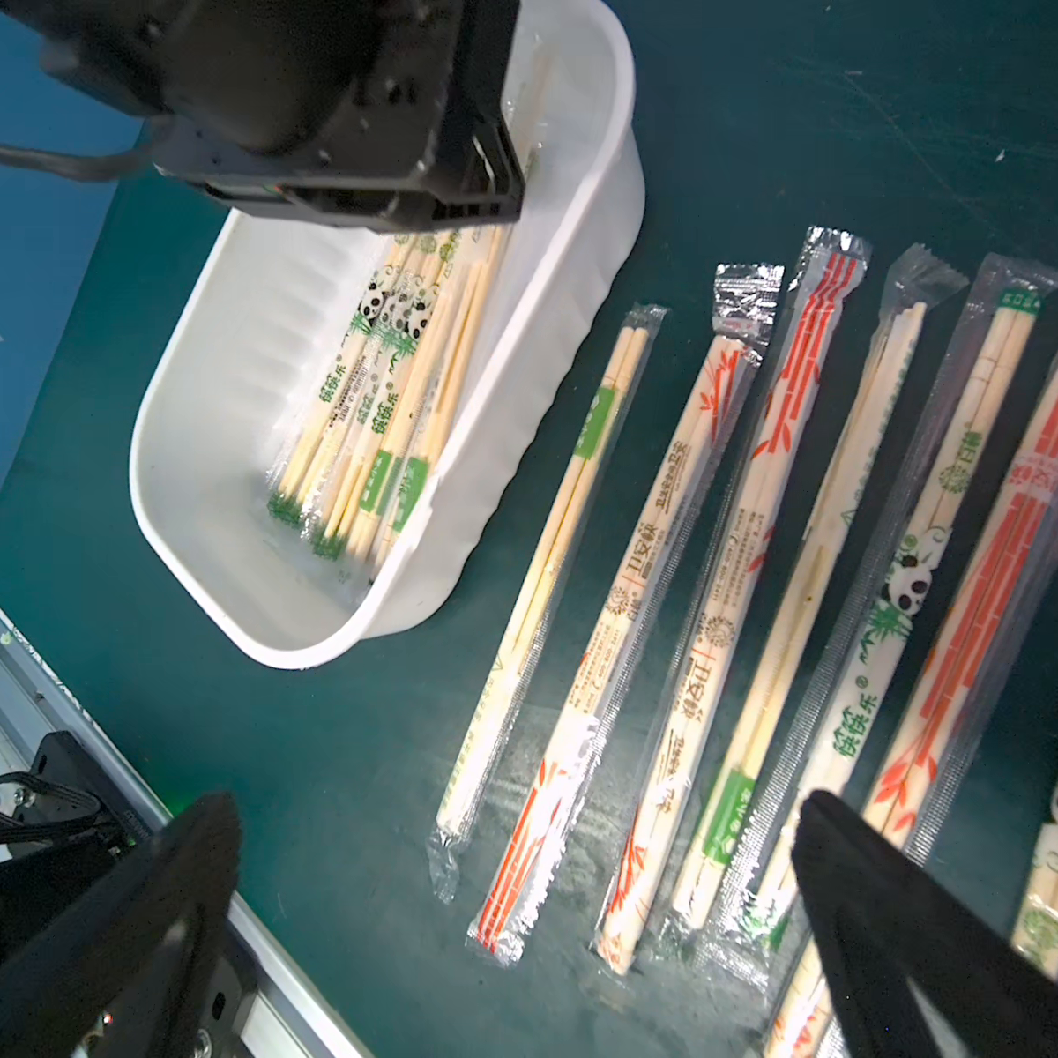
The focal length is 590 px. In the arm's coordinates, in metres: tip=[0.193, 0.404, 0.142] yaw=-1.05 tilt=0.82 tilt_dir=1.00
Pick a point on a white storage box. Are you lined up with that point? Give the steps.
White storage box: pixel (284, 277)
Spot straight below the gripper: (668, 748)
Gap right in the picture ≈ -0.168 m
Gap up in the picture ≈ 0.197 m
Picture right, in the arm's axes = (cos(yaw), sin(yaw)) = (cos(-1.05), sin(-1.05)) = (0.498, -0.867)
Picture up, in the arm's axes = (-sin(yaw), cos(yaw)) = (0.867, 0.498)
Move = gap right * picture right + gap up * picture up = -0.168 * (0.498, -0.867) + 0.197 * (0.867, 0.498) = (0.087, 0.244) m
Target = tip + move = (0.193, 0.404) + (0.087, 0.244) = (0.280, 0.648) m
Distance to move = sqrt(0.087^2 + 0.244^2) = 0.259 m
Lined up (within 0.02 m)? 0.259 >= 0.02, so no
